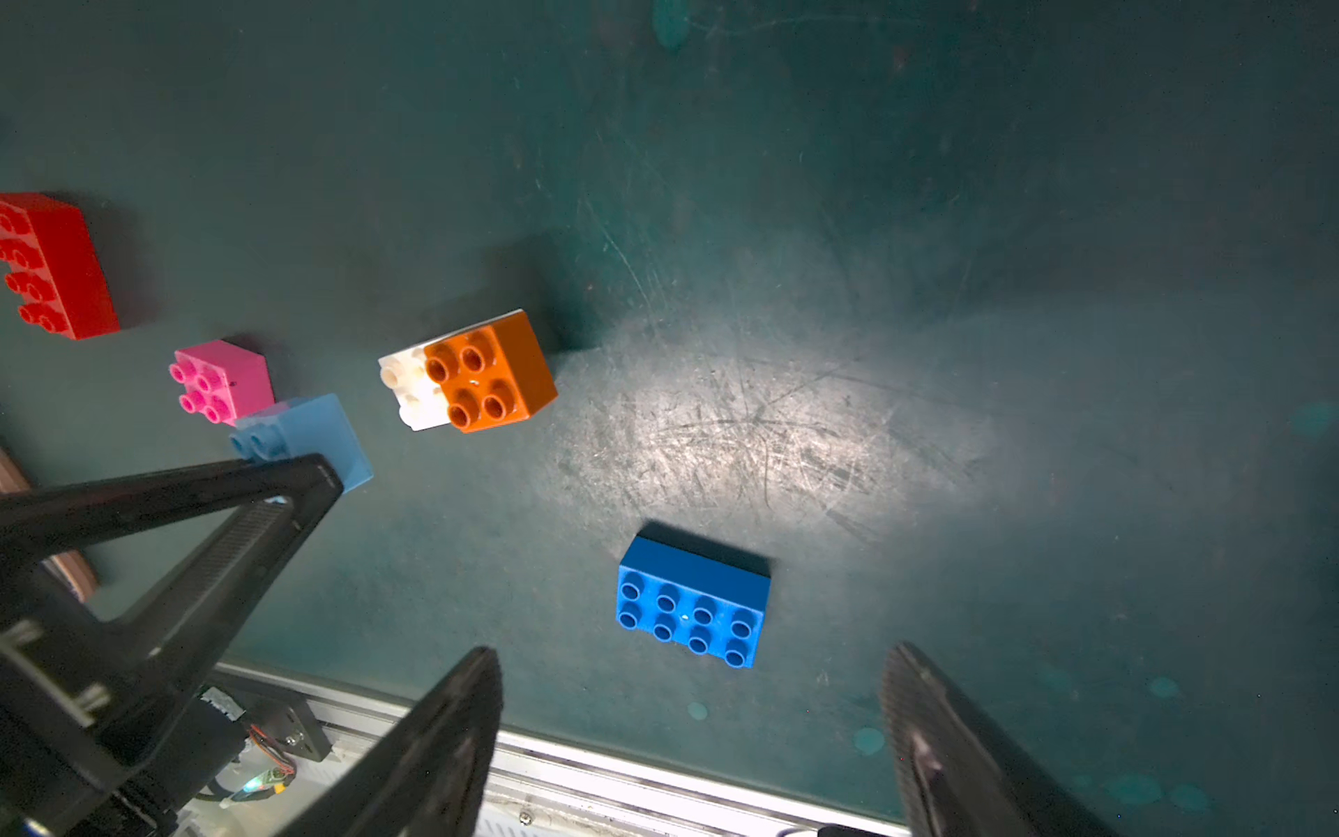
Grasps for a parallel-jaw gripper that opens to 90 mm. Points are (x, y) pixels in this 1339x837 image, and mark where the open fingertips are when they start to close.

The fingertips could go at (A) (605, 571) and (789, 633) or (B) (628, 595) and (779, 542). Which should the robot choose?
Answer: A

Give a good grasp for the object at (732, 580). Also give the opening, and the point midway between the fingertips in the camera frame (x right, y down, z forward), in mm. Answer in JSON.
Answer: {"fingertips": [[683, 650], [706, 519]], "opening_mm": 75, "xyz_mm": [8, 75, 213]}

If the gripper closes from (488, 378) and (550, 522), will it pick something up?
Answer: No

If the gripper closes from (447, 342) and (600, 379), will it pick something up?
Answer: Yes

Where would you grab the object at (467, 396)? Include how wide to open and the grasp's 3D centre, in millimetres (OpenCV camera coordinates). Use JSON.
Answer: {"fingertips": [[488, 259], [546, 443]], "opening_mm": 70, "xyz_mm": [-61, -20, 184]}

